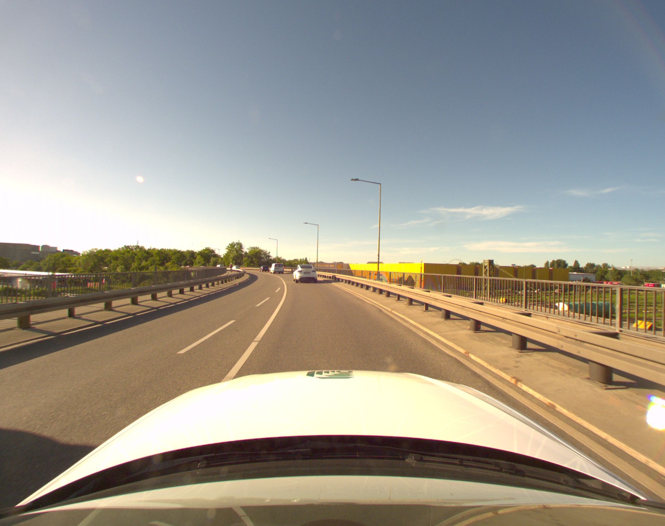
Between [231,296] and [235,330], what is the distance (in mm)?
8639

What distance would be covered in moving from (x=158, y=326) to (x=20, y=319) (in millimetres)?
3975

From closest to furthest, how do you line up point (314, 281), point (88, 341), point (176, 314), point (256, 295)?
point (88, 341) → point (176, 314) → point (256, 295) → point (314, 281)

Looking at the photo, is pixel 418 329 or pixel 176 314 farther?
pixel 176 314

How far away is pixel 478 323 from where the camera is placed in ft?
19.8

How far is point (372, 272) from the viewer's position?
24677 millimetres

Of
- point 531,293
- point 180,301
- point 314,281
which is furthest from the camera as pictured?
point 314,281

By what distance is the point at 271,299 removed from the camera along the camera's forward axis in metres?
12.6

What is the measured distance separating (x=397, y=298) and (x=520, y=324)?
713 centimetres

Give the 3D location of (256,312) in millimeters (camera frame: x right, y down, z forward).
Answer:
(-2456, 1585, 9100)

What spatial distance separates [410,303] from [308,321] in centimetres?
413

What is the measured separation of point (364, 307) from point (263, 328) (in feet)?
14.2

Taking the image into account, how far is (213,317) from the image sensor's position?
825 cm

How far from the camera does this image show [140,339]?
19.1ft

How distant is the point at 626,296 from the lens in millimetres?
5660

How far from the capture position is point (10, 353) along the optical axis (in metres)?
3.23

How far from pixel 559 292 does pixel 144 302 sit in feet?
44.8

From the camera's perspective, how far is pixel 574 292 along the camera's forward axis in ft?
22.4

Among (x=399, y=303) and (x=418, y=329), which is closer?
(x=418, y=329)

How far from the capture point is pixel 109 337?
19.9 feet

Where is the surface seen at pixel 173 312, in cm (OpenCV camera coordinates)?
(-534, 165, 939)

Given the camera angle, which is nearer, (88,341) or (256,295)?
(88,341)

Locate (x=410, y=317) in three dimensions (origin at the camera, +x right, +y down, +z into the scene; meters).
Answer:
(2.07, 1.45, 7.60)
